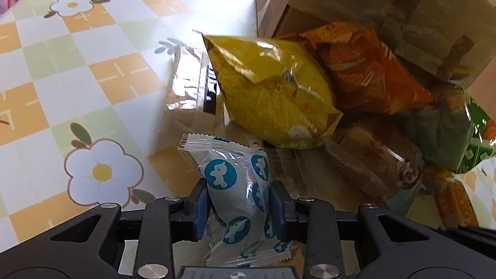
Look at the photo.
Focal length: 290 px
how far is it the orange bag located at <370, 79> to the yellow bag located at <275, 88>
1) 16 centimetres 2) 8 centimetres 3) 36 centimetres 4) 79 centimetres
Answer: 2
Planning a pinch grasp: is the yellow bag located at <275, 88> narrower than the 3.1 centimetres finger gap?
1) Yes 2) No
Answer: 2
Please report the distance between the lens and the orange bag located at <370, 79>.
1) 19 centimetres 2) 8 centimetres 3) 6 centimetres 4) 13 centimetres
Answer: 1
